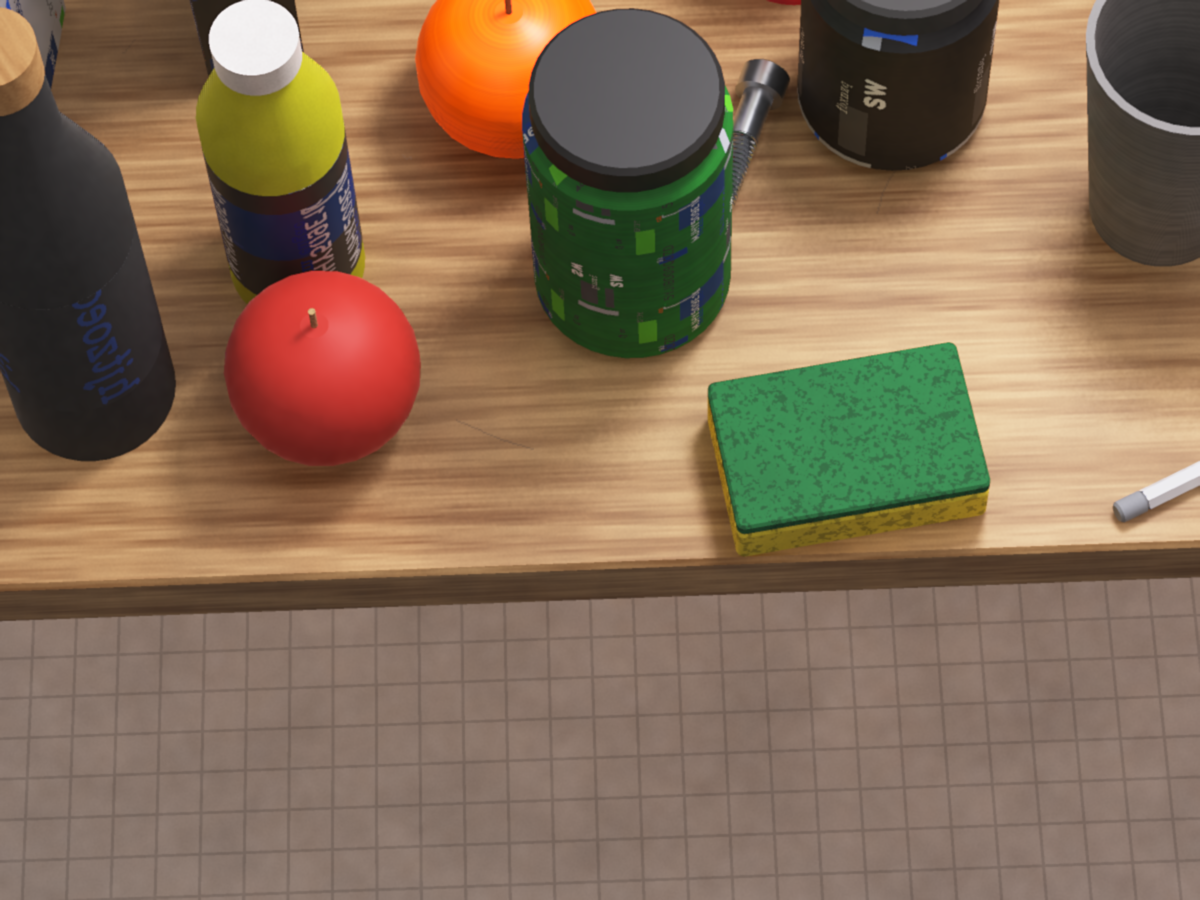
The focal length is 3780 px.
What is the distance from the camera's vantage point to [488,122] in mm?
1380

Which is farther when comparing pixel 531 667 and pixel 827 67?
pixel 531 667

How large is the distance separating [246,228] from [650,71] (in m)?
0.161

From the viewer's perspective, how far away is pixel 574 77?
4.212 ft

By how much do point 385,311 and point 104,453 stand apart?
4.72 inches

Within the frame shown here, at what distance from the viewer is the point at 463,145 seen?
1.428m

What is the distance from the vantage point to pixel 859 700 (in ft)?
6.586

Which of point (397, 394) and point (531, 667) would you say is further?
point (531, 667)

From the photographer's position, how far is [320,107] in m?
1.297

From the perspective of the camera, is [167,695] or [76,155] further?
[167,695]

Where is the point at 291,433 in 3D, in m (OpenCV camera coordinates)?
(-0.108, -0.006, 1.326)

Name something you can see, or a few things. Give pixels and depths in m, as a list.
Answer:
- bolt (753, 111): 1.414 m
- bottle (276, 153): 1.294 m

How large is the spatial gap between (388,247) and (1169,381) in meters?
0.293

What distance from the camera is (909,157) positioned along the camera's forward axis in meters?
1.404

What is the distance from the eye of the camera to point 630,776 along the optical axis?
1.991 metres

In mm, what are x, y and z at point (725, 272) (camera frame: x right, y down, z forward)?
(45, -64, 1370)

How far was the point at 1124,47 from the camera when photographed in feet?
4.448

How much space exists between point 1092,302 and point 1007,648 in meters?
0.648
